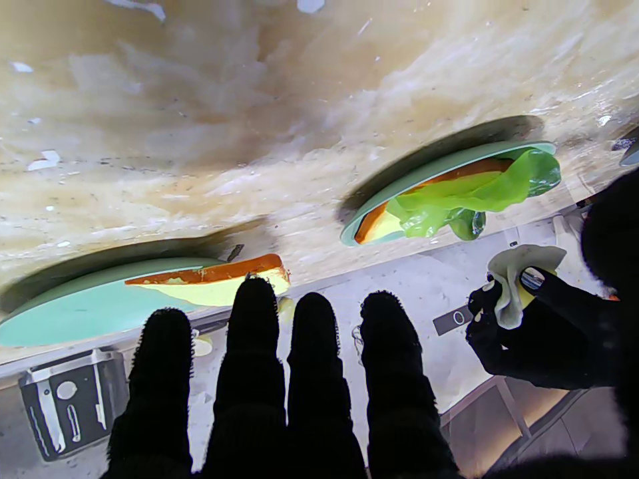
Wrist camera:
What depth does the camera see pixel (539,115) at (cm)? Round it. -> 24 centimeters
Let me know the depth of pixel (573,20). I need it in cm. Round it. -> 15 centimeters
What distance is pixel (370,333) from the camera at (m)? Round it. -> 0.13 meters
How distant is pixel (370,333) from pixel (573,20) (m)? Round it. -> 0.16 meters
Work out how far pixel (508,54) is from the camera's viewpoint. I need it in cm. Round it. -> 16 centimeters
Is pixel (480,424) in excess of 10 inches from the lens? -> yes
